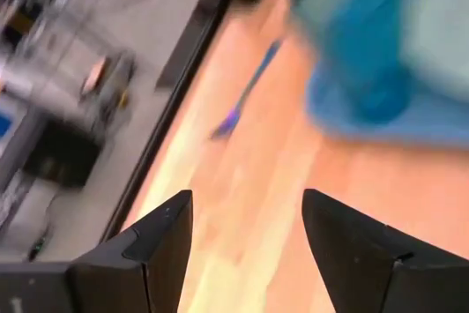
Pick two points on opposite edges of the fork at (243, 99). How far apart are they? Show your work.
Physical size ≈ 18.9 cm
Edge pixels: (218, 139), (279, 44)
Apparent size = √((279 − 218)² + (139 − 44)²) = 113 px
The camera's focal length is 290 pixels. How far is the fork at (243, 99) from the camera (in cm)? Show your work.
Depth = focal length × physical size / apparent size = 290 × 18.9 / 113 = 48.5 cm
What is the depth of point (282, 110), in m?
0.411
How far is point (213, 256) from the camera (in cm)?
37.2
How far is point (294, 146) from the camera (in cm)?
37.4
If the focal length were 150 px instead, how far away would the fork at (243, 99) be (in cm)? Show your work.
Depth = focal length × physical size / apparent size = 150 × 18.9 / 113 = 25.1 cm
